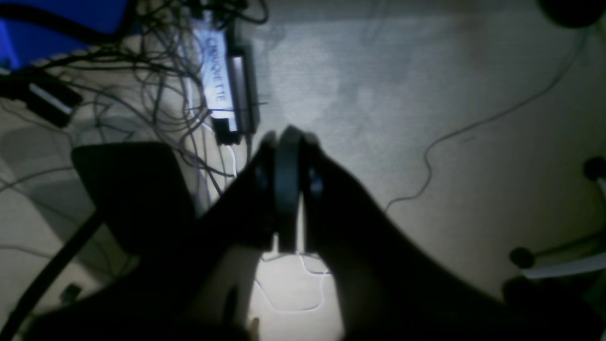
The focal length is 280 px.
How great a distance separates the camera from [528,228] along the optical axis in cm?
34.9

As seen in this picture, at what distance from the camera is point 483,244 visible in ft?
1.18

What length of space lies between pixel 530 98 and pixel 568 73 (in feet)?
0.12

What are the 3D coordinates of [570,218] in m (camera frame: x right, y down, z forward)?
(0.319, 0.057, 0.343)

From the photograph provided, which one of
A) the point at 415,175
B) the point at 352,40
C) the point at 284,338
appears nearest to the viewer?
the point at 352,40

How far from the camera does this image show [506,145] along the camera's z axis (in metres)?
0.30

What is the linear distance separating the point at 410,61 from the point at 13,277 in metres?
0.60

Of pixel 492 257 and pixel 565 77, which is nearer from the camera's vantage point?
pixel 565 77

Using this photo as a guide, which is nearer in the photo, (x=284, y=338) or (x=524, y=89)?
(x=524, y=89)

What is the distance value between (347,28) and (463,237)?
28.2 cm

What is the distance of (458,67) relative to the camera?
10.17 inches

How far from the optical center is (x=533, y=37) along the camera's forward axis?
0.812ft

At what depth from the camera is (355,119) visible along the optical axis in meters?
0.28

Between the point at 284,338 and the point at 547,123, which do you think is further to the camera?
the point at 284,338

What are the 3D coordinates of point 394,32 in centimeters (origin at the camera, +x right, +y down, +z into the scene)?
(7.8, -11.8, 24.3)

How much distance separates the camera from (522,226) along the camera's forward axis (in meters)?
0.35

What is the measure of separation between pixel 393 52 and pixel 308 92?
82 millimetres

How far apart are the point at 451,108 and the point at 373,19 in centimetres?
11.5

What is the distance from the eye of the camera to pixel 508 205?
1.090ft

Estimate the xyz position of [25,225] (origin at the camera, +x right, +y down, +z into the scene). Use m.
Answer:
(-0.359, 0.071, 0.347)

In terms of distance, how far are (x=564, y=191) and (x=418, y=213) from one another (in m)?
0.16

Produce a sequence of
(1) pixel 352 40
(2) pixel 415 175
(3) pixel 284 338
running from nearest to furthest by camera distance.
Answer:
(1) pixel 352 40, (2) pixel 415 175, (3) pixel 284 338

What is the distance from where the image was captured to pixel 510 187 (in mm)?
321
